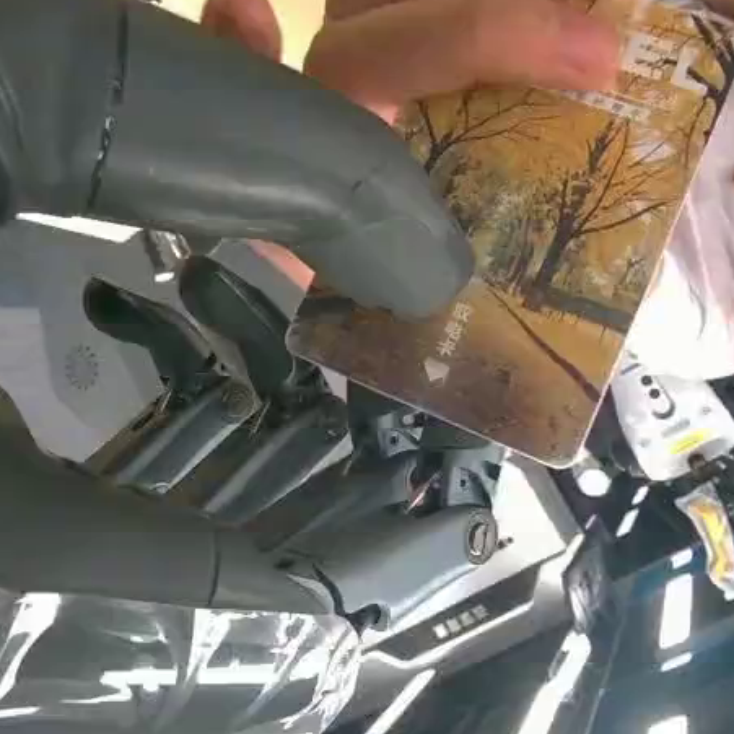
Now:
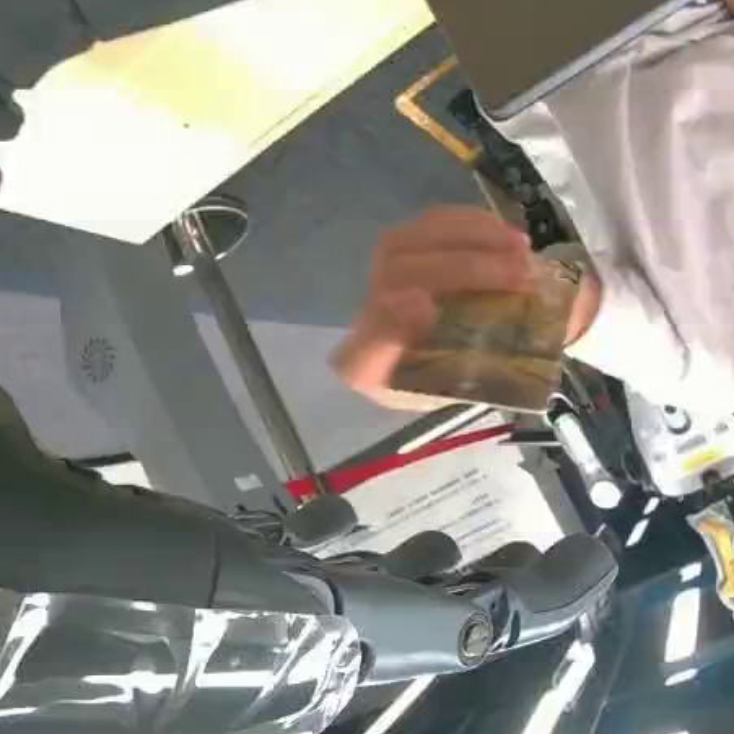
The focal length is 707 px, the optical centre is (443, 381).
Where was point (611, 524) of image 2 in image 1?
[600, 515]
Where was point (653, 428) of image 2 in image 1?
[638, 415]
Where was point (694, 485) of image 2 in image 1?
[681, 469]
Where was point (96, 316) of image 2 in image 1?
[78, 324]
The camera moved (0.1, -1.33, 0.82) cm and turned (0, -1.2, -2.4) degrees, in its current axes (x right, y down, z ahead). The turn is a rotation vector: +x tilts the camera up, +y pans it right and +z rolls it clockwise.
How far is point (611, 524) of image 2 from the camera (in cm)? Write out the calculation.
Match in image 1: (600, 515)
Lens distortion: small
With the camera's turn undone = (600, 515) rotated by (0, 1.2, 2.4) degrees = (610, 522)
Parallax in y = 522 − 524 = -2 px, too small to triangulate
Estimated depth ≈ 698.0 cm
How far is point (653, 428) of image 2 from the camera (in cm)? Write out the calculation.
Match in image 1: (638, 415)
Lens distortion: small
With the camera's turn undone = (638, 415) rotated by (0, 1.2, 2.4) degrees = (652, 424)
Parallax in y = 424 − 428 = -4 px, too small to triangulate
Estimated depth ≈ 189.1 cm
